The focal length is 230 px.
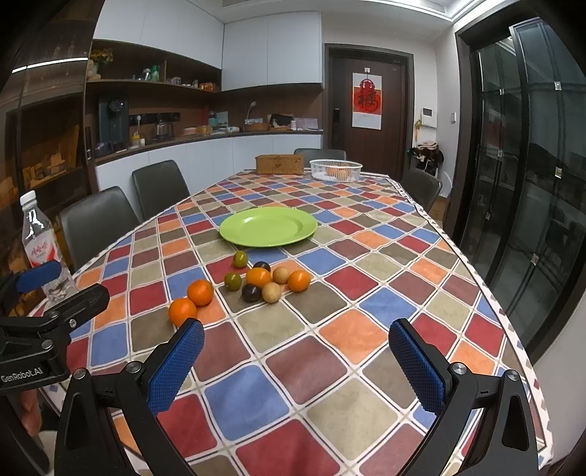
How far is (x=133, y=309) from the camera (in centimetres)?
27.9

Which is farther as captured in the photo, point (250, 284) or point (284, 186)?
point (284, 186)

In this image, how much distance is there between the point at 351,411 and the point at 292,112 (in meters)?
2.535

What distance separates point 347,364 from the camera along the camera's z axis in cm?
22.4

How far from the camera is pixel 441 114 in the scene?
65.09 inches

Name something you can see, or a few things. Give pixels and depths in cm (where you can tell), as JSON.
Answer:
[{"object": "wicker box", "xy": [279, 164], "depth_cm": 112.7}, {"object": "water bottle", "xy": [40, 244]}, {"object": "white basket", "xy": [336, 169], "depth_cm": 96.6}, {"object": "empty green plate", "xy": [268, 226], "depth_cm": 53.5}]

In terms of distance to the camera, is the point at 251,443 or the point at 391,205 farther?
the point at 391,205

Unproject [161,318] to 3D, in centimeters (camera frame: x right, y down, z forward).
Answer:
(-19.4, 9.5, 27.5)

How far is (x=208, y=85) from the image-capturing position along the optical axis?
1.737 m

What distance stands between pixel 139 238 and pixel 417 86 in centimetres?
272.3

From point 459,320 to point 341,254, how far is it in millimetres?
252

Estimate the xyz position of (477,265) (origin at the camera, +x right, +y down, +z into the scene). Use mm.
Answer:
(1500, 106, 1431)

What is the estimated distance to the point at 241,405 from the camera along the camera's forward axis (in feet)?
0.587

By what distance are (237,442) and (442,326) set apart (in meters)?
0.293

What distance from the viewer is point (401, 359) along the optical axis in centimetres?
9.0

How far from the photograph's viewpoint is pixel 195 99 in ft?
6.054

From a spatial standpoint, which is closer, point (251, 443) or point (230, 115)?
point (251, 443)

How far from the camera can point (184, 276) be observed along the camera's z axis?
14.21 inches
